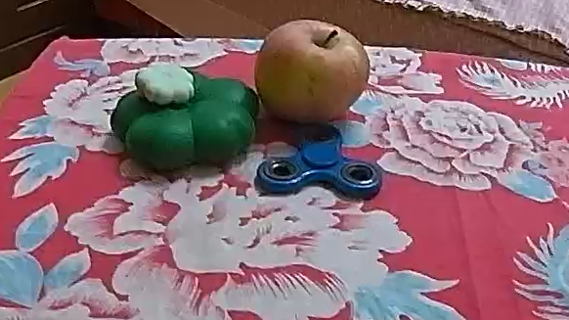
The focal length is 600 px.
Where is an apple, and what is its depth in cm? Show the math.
Position in the image: (314, 69)
Endpoints: (255, 71), (369, 71)
Apparent size = 369 - 255 = 114 px
Real size ≈ 7.2 cm
Depth = focal length × real size / apparent size = 600 × 7.2 / 114 = 37.9 cm
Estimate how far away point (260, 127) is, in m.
0.391
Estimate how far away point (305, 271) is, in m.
0.301
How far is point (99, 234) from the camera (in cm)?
30.2
